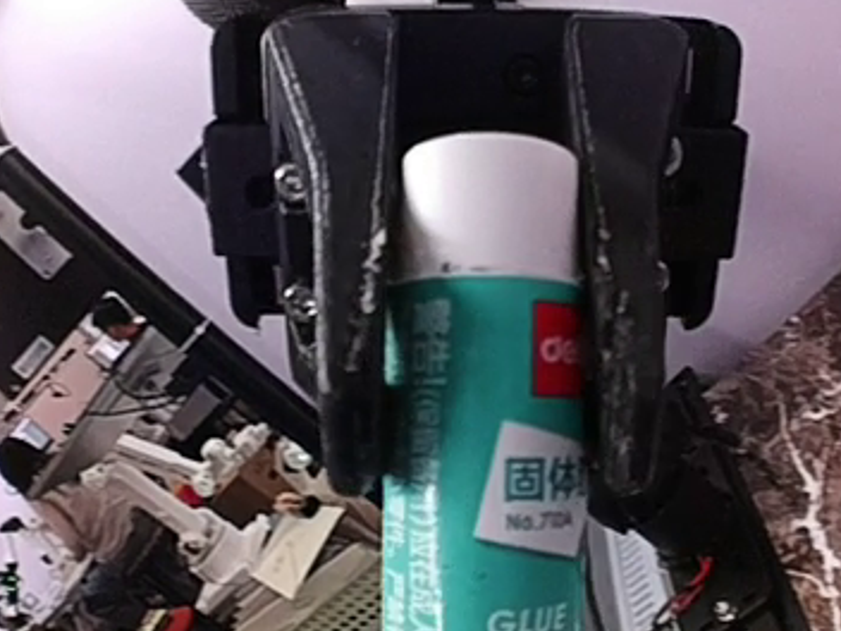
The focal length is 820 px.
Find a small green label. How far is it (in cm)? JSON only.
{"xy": [486, 484], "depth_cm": 8.2}
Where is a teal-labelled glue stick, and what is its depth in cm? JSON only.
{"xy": [486, 371], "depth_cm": 8.3}
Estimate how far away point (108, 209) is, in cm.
69.9
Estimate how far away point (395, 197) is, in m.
0.094
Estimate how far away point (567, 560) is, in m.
0.084
